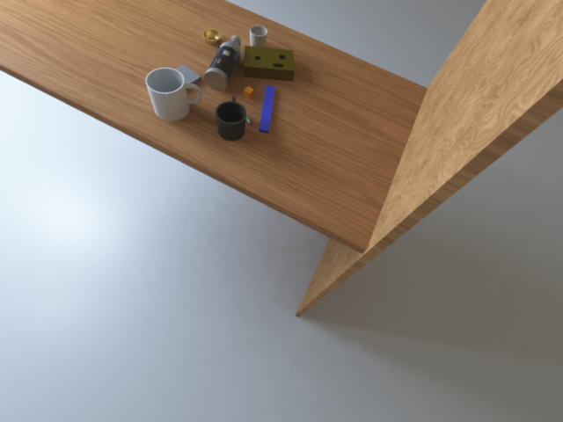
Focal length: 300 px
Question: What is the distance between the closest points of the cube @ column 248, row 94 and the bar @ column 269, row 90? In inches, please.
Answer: 1.1

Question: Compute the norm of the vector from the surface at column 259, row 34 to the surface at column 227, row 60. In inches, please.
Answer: 7.5

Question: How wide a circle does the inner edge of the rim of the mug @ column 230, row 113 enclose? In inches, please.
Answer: 2.5

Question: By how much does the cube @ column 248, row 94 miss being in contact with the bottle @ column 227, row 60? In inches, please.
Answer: 1.8

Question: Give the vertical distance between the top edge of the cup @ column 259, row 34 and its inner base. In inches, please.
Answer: 1.9

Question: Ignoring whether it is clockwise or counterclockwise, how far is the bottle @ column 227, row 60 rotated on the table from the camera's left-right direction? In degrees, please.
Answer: 76

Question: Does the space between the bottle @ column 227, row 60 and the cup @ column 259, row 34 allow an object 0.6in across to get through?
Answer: Yes.

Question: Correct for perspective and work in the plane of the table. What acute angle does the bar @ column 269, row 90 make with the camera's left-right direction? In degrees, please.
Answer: 85

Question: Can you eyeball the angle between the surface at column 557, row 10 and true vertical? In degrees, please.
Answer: 0

